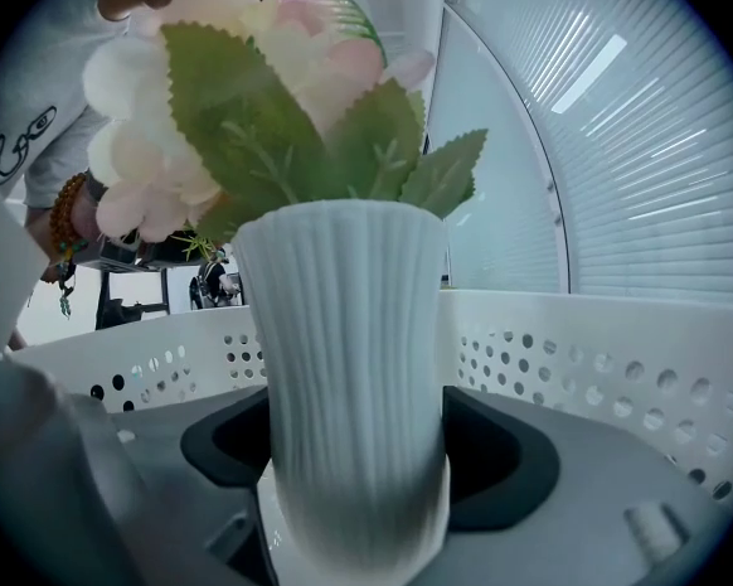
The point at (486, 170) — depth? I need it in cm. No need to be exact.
73cm, roughly.
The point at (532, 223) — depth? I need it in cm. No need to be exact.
51cm, roughly.
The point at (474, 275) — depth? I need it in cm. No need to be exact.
103cm, roughly.
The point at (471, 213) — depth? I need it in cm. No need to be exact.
97cm, roughly.
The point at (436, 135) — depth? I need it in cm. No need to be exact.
128cm, roughly.
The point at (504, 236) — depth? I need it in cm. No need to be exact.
70cm, roughly.
